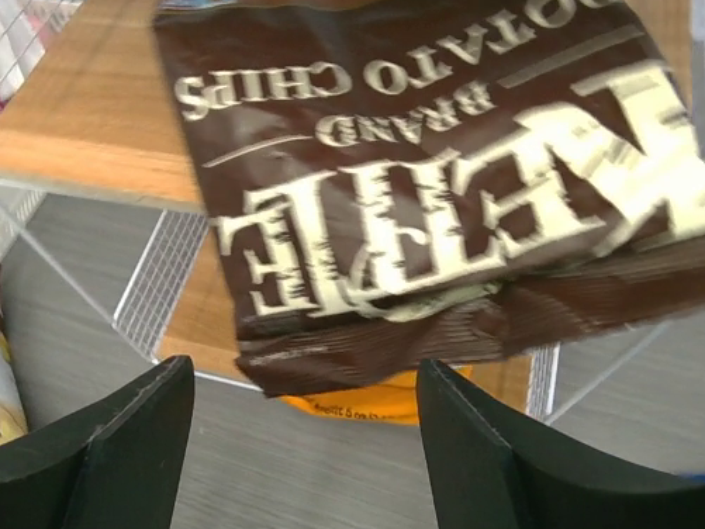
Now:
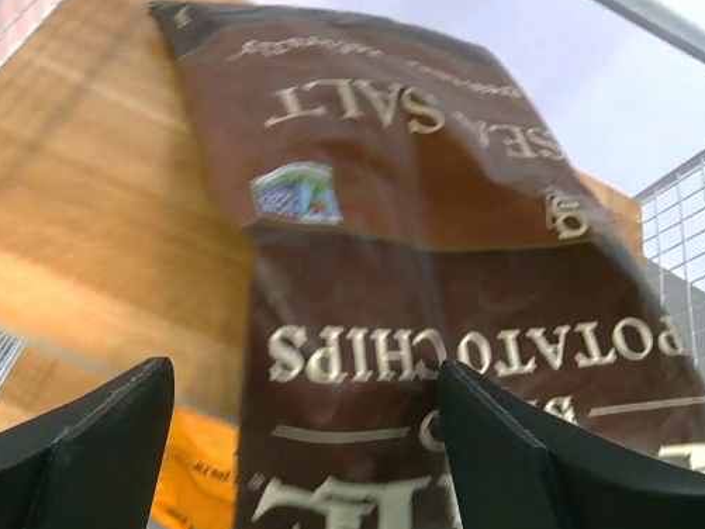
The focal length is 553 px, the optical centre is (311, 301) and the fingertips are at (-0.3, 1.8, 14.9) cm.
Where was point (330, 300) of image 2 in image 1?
[223, 54]
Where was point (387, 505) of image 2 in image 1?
[297, 196]
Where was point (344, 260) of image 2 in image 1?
[238, 27]
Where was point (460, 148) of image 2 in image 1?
out of view
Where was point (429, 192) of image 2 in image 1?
out of view
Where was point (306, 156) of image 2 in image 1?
out of view
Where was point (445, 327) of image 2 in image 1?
[351, 62]
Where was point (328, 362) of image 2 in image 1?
[223, 94]
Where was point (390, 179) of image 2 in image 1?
out of view
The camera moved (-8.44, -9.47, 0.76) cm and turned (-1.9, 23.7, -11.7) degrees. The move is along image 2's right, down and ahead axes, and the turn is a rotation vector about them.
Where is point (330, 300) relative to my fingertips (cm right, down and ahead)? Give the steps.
In image 1: (223, 54)
Lens distortion: small
Corrected for the turn = (223, 54) rotated by (1.9, -23.7, 11.7) degrees = (22, -49)
Shift in y = -49 - 300 = -349 px
Pixels from centre = -49 - 301 = -350 px
Depth = (focal length * move down - pixels from centre * move ahead) / shift = (553 * (-9.47) - (-350) * 0.76) / (-349) = (-5236.91 - (-266)) / (-349) = -4970.91 / (-349) = 14.2 cm
Right of the camera = (x - centre x) * depth / focal length = (330 - 311) * 14.2 / 553 = 0.5 cm
Down from the camera = (y - centre y) * depth / focal length = (300 - 301) * 14.2 / 553 = 0.0 cm
Offset = (right, down, depth) - fingertips = (0.5, 0.0, 14.2) - (-0.3, 1.8, 14.9) = (0.8, -1.8, -0.7) cm
Between the fingers? maybe
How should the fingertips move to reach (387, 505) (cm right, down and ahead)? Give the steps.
In image 1: (297, 196)
Lens distortion: small
Corrected for the turn = (297, 196) rotated by (1.9, -23.7, 11.7) degrees = (79, 140)
Shift in y = 140 - 505 = -365 px
Pixels from centre = 140 - 301 = -161 px
Depth = (focal length * move down - pixels from centre * move ahead) / shift = (553 * (-9.47) - (-161) * 0.76) / (-365) = (-5236.91 - (-122.36)) / (-365) = -5114.55 / (-365) = 14.0 cm
Right of the camera = (x - centre x) * depth / focal length = (387 - 311) * 14.0 / 553 = 1.9 cm
Down from the camera = (y - centre y) * depth / focal length = (505 - 301) * 14.0 / 553 = 5.2 cm
Offset = (right, down, depth) - fingertips = (1.9, 5.2, 14.0) - (-0.3, 1.8, 14.9) = (2.2, 3.4, -0.9) cm
Between the fingers? maybe
